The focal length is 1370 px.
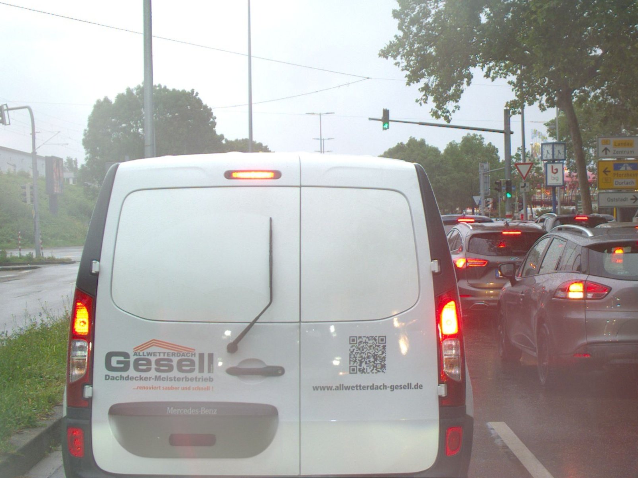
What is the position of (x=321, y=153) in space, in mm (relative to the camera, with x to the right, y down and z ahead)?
(11, -347, 5560)

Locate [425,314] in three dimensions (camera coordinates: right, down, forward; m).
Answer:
(0.43, 0.30, 5.50)

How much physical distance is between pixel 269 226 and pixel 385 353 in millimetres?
690

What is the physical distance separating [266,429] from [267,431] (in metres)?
0.02

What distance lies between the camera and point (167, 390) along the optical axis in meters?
5.49

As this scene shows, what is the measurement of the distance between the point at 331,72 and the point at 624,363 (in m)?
6.47

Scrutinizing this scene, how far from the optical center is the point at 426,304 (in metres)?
5.53

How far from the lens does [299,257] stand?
5.49 m

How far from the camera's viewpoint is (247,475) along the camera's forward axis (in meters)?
5.46

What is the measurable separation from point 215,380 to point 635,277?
6.84 meters

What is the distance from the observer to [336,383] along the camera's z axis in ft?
18.0

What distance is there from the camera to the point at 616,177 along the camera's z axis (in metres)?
43.3

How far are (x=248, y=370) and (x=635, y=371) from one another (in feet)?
22.3

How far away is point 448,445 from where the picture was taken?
550 cm

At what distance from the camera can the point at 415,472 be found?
18.0 feet

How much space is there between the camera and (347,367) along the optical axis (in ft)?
17.9

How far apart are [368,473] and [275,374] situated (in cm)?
54

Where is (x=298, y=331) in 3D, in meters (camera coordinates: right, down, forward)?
(-0.08, 0.37, 5.48)
